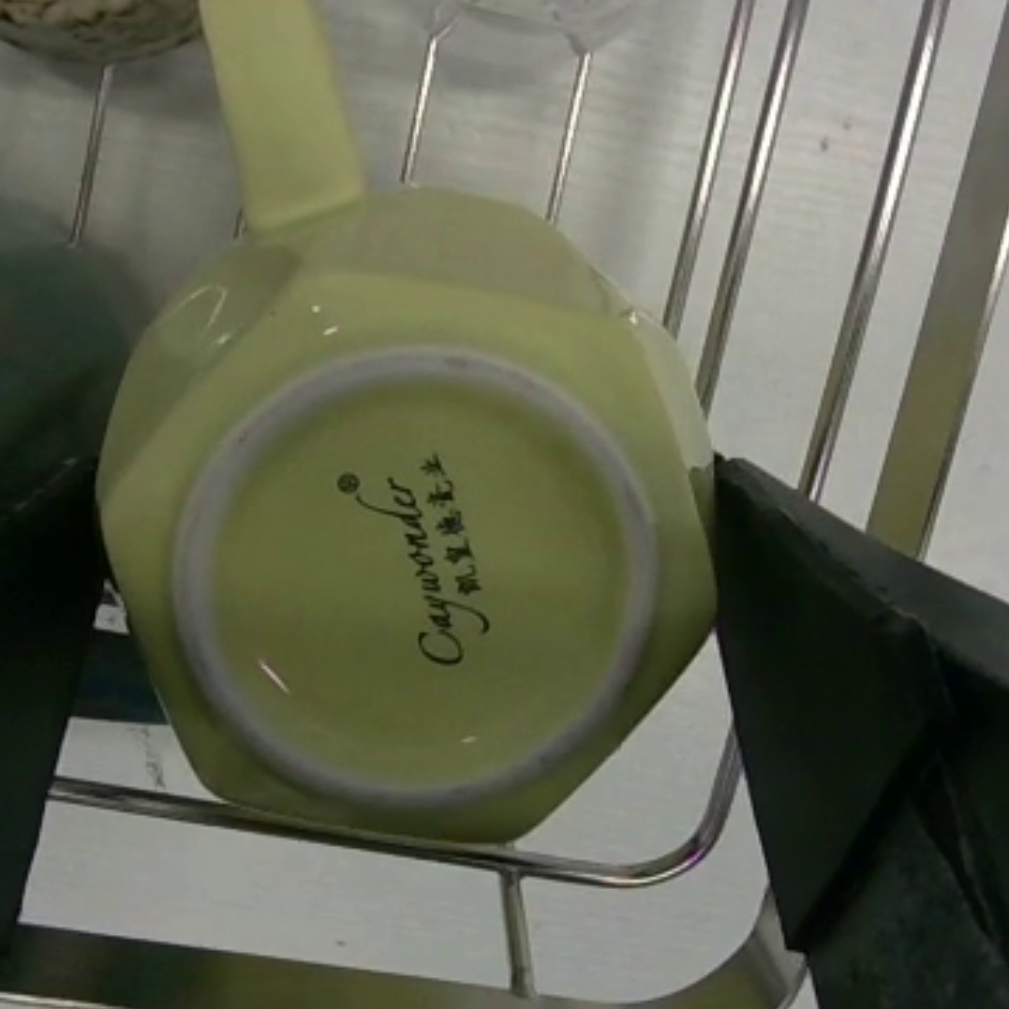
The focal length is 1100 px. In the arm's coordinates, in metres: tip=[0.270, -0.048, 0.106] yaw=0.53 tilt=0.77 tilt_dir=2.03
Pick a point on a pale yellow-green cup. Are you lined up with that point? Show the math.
Pale yellow-green cup: at (411, 459)
Spot straight below the gripper: (395, 543)
Gap right in the picture: about 0.000 m
Gap up in the picture: about 0.018 m
Picture right, in the arm's axes = (cos(yaw), sin(yaw)) = (cos(0.53), sin(0.53)) = (0.863, 0.506)
Picture up, in the arm's axes = (-sin(yaw), cos(yaw)) = (-0.506, 0.863)
Move = gap right * picture right + gap up * picture up = 0.000 * (0.863, 0.506) + 0.018 * (-0.506, 0.863) = (-0.009, 0.016) m
Goal = tip + move = (0.270, -0.048) + (-0.009, 0.016) = (0.261, -0.032) m
Length of the move = sqrt((-0.009)^2 + 0.016^2) = 0.018 m
Lined up (within 0.02 m)? 0.018 < 0.02, so yes
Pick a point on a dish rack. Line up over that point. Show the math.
Dish rack: at (111, 973)
Spot straight below the gripper: (395, 543)
Gap right in the picture: about -0.037 m
Gap up in the picture: about -0.056 m
Picture right, in the arm's axes = (cos(yaw), sin(yaw)) = (cos(0.53), sin(0.53)) = (0.863, 0.506)
Picture up, in the arm's axes = (-sin(yaw), cos(yaw)) = (-0.506, 0.863)
Move = gap right * picture right + gap up * picture up = -0.037 * (0.863, 0.506) + (-0.056) * (-0.506, 0.863) = (-0.004, -0.067) m
Goal = tip + move = (0.270, -0.048) + (-0.004, -0.067) = (0.266, -0.115) m
Length of the move = sqrt((-0.004)^2 + (-0.067)^2) = 0.067 m
Lined up to begin with (within 0.02 m)? 0.067 >= 0.02, so no
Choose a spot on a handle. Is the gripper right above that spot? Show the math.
Handle: at (259, 23)
Spot straight below the gripper: (395, 543)
Gap right in the picture: about -0.017 m
Gap up in the picture: about 0.068 m
Picture right, in the arm's axes = (cos(yaw), sin(yaw)) = (cos(0.53), sin(0.53)) = (0.863, 0.506)
Picture up, in the arm's axes = (-sin(yaw), cos(yaw)) = (-0.506, 0.863)
Move = gap right * picture right + gap up * picture up = -0.017 * (0.863, 0.506) + 0.068 * (-0.506, 0.863) = (-0.049, 0.050) m
Goal = tip + move = (0.270, -0.048) + (-0.049, 0.050) = (0.221, 0.002) m
Length of the move = sqrt((-0.049)^2 + 0.050^2) = 0.070 m
Lined up (within 0.02 m)? 0.070 >= 0.02, so no
